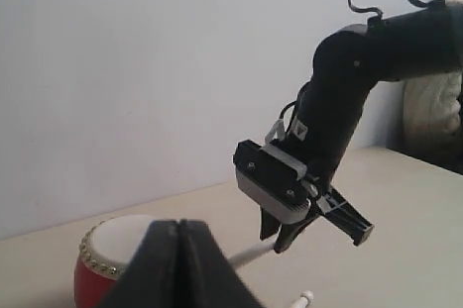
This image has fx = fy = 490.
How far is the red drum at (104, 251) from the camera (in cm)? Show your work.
Physical size ≈ 10.6 cm
Edges: (74, 302), (126, 216)
Apparent size = √((126 − 74)² + (302 − 216)²) = 100 px
Depth = focal length × physical size / apparent size = 490 × 10.6 / 100 = 51.9 cm
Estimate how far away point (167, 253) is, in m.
0.10
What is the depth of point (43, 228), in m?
0.74
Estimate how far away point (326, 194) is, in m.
0.46
